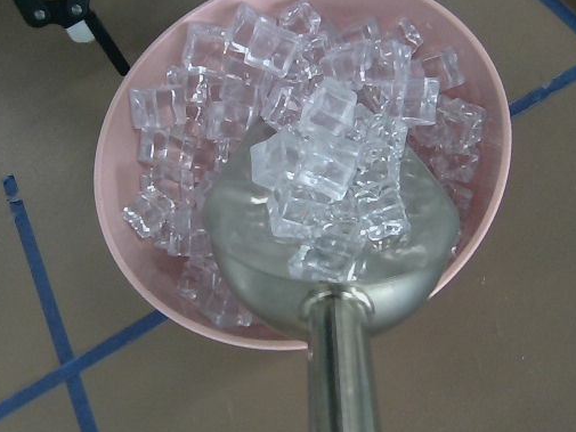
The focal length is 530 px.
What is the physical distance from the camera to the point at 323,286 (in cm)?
13.5

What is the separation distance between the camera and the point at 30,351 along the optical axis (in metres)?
0.348

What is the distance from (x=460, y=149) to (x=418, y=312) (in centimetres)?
10.1

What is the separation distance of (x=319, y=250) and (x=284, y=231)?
0.012 meters

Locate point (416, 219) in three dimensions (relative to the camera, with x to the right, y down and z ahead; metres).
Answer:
(0.036, 0.001, 0.148)

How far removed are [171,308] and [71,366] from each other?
0.141 meters

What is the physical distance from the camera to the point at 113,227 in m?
0.262

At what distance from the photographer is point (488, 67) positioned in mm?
244

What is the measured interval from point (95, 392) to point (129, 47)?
0.262 metres

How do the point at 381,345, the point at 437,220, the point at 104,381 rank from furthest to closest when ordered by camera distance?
1. the point at 104,381
2. the point at 381,345
3. the point at 437,220

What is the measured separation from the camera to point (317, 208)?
152 millimetres

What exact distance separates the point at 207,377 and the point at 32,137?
0.236 metres

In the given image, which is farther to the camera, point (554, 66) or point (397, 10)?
point (554, 66)

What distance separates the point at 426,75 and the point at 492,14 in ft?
0.432

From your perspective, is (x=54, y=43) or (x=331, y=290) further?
(x=54, y=43)

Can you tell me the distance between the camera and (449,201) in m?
0.153

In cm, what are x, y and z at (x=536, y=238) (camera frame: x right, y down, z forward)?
(14.5, 1.3, 30.5)

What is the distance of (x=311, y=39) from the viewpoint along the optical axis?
0.978 feet

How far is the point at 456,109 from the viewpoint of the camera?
10.31 inches

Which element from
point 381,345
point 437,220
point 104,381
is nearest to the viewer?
point 437,220

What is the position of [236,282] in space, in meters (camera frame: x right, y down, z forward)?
(-0.014, 0.019, 0.149)

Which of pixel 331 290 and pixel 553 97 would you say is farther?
pixel 553 97

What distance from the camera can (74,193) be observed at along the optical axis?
38.4 centimetres
